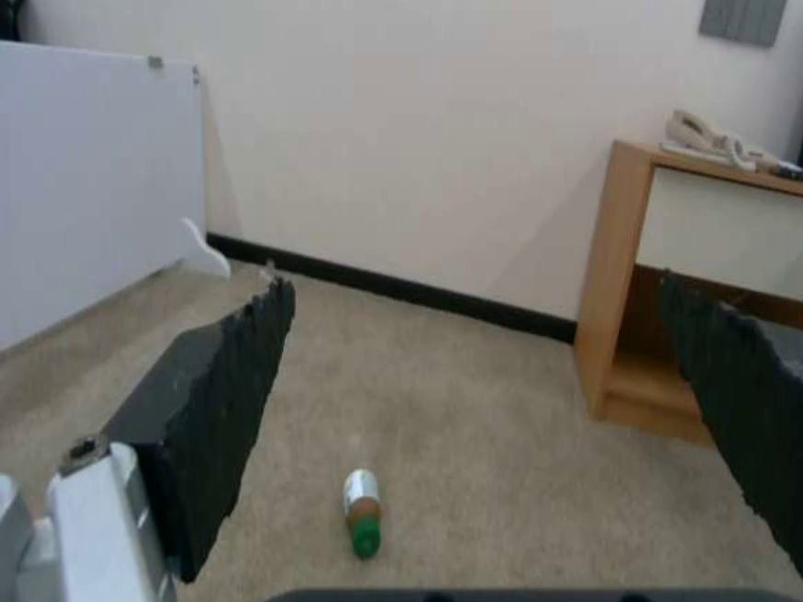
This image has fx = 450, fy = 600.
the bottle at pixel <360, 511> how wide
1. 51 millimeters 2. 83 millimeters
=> 1
